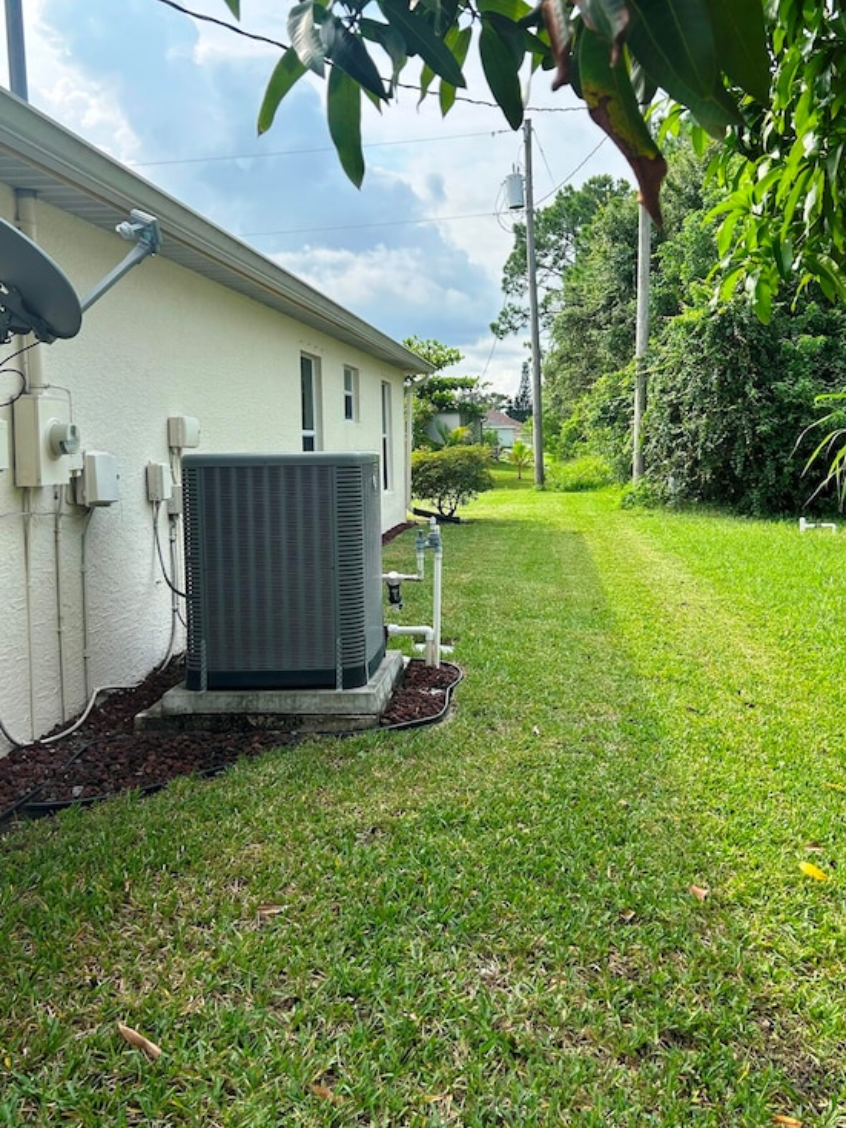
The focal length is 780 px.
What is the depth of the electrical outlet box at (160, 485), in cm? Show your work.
Edge pixels: (158, 462), (158, 504)
Actual span ≈ 24.7 cm
Span in the image = 504 - 462 = 42 px
Distance from the camera = focal length * actual span / span in the image = 780 * 24.7 / 42 = 458.7 cm
